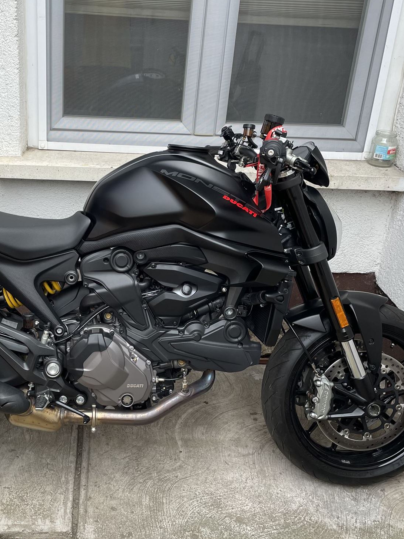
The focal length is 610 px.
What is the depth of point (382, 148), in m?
2.478
